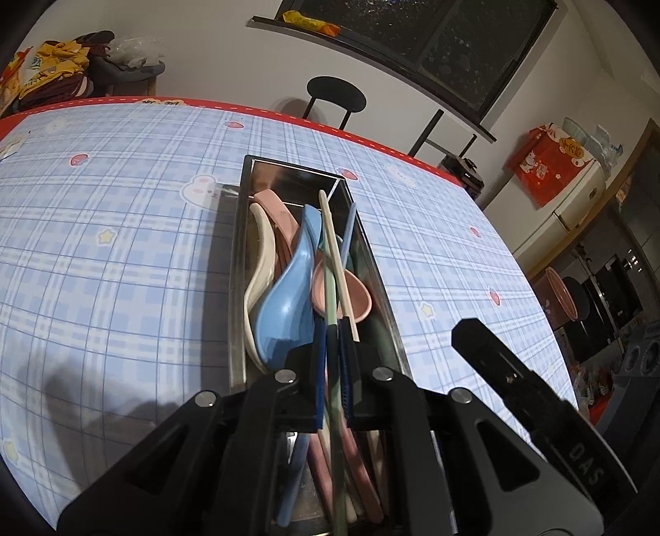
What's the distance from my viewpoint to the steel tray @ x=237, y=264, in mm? Along the camera's viewing axis, the steel tray @ x=237, y=264 is 129 mm out.
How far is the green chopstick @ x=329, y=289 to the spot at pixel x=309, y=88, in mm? Taking depth into account, the green chopstick @ x=329, y=289 and the spot at pixel x=309, y=88 are 984 mm apart.
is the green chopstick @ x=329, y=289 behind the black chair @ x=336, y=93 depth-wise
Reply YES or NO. NO
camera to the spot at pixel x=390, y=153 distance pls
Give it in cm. Seen from the camera, the spot at pixel x=390, y=153 lies at a depth of 48.1 cm.
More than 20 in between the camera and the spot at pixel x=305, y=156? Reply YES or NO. NO
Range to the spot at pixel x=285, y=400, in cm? In this image, the depth of the spot at pixel x=285, y=400 is roughly 7.2 cm.
